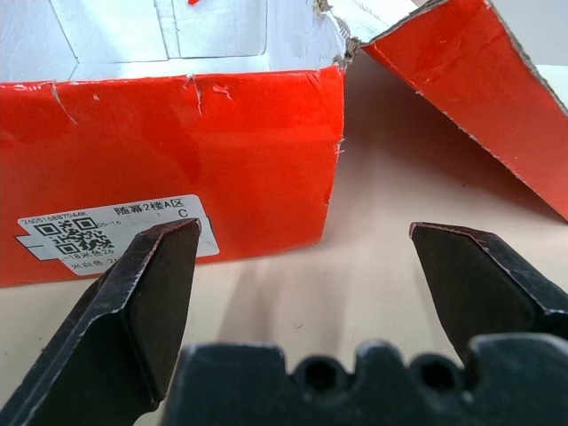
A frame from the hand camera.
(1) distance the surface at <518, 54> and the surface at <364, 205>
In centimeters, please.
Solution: 7.8 cm
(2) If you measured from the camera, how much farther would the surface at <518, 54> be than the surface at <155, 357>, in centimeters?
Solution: 3.8 cm
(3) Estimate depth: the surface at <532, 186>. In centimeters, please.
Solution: 14.5 cm
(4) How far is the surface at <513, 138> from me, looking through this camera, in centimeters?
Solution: 12.7 cm
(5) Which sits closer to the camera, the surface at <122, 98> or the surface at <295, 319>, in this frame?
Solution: The surface at <122, 98>
